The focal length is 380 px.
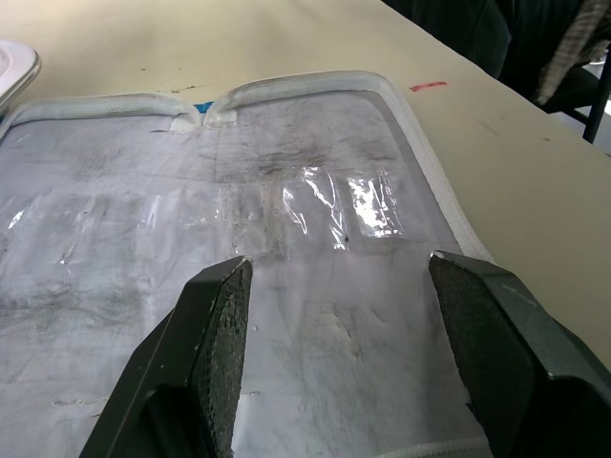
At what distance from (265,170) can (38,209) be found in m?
0.078

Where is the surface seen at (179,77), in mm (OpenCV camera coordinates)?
(-69, -82, 206)

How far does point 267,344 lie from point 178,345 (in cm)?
3.7

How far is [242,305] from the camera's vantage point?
8.0 cm

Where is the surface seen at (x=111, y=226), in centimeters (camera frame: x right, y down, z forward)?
(-6.2, 0.0, 12.0)

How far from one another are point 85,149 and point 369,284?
0.126 metres

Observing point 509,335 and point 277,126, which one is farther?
point 277,126

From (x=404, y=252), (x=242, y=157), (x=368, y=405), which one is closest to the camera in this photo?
(x=368, y=405)

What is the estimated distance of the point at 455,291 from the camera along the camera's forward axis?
8.0 centimetres

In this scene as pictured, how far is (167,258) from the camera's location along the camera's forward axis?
11.2 cm

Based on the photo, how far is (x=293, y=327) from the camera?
0.097 meters

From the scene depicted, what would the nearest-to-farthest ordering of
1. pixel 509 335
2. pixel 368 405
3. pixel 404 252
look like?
pixel 509 335 < pixel 368 405 < pixel 404 252

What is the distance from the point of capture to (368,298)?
0.101m

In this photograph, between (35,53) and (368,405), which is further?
(35,53)

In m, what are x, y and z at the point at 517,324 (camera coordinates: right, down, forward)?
(0.035, 0.016, 0.062)

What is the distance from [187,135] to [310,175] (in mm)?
60

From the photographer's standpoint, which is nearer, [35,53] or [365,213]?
[365,213]

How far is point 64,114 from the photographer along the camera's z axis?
0.167 metres

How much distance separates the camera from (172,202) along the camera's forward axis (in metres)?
0.127

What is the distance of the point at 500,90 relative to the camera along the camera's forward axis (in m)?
0.179

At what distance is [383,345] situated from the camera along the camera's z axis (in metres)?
0.092

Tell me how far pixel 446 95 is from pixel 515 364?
0.467ft

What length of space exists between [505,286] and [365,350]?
0.037 m
